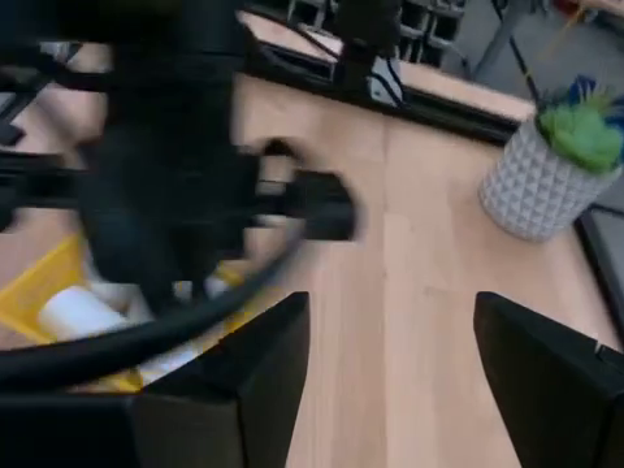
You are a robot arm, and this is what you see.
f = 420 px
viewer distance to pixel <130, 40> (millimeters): 161
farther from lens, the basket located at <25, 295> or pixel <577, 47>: pixel <577, 47>
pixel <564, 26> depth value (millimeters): 3452
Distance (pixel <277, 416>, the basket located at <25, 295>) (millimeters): 307
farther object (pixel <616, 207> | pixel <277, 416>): pixel <616, 207>
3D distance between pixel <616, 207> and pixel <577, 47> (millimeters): 2079
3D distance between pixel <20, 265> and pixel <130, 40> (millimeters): 292
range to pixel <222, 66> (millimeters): 168
